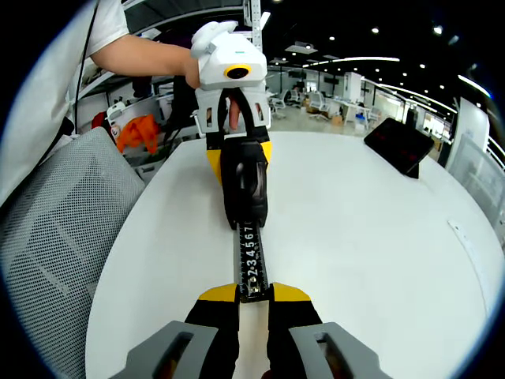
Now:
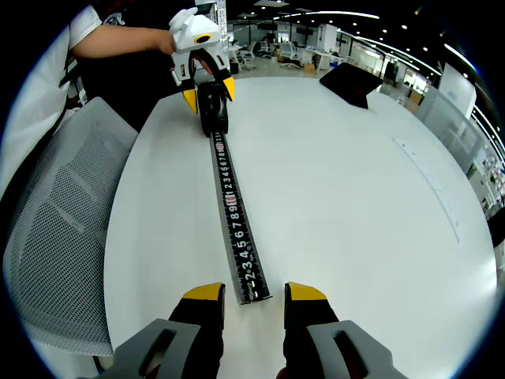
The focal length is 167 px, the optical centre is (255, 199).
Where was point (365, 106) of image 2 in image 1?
[416, 176]
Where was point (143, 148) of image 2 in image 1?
[144, 213]
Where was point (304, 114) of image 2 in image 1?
[362, 195]
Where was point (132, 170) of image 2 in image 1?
[124, 246]
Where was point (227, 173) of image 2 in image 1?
moved
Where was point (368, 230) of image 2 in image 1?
out of view
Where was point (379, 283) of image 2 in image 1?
out of view
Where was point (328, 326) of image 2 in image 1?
on the gripper
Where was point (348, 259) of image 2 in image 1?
out of view
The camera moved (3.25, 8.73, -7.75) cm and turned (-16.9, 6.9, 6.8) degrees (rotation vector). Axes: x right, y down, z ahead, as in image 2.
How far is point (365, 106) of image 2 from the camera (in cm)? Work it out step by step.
In image 1: (416, 176)
Lens distortion: too large to triangulate
Depth ≈ 36.9 cm
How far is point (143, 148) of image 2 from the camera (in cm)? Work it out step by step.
In image 1: (144, 213)
Lens distortion: too large to triangulate
Depth ≈ 27.1 cm
